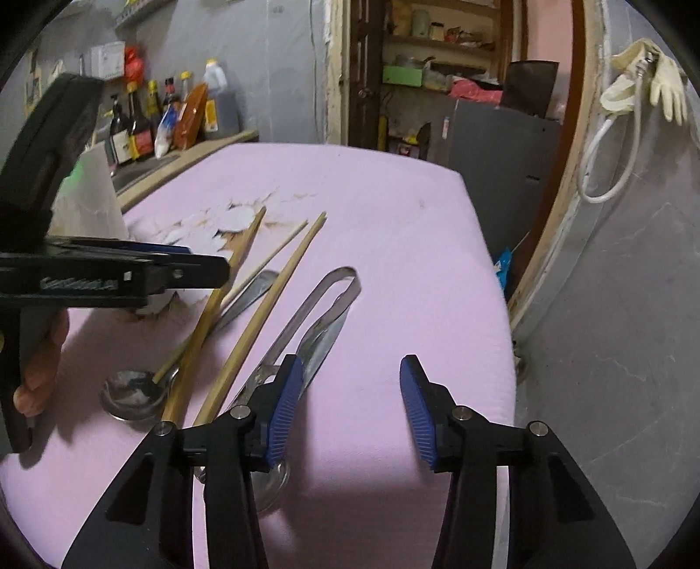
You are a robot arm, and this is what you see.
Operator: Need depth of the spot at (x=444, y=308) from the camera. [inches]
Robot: It's 6.7 in away.
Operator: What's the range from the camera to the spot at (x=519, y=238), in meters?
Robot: The depth is 1.054 m.
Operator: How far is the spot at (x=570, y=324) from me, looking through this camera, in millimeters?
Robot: I'd estimate 639 mm.
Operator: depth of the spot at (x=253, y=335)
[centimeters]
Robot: 15.3 cm from the camera.
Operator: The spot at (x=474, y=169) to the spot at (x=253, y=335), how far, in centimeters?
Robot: Estimated: 108.1 cm.
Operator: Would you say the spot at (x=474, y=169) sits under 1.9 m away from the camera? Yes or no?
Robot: yes
